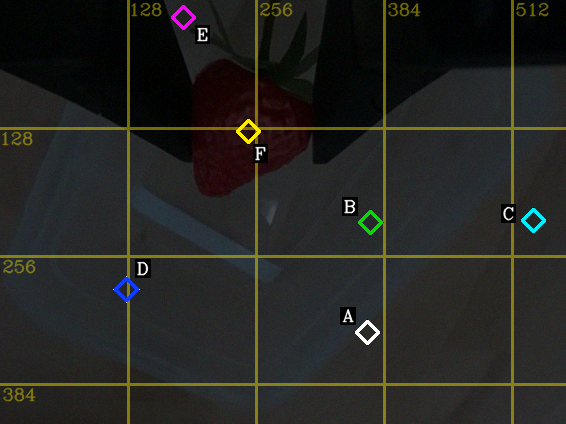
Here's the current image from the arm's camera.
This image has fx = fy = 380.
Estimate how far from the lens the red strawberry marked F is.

86 millimetres.

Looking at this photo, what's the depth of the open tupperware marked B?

186 millimetres.

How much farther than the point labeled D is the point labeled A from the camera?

49 millimetres.

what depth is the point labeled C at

188 millimetres.

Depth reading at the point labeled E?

146 millimetres.

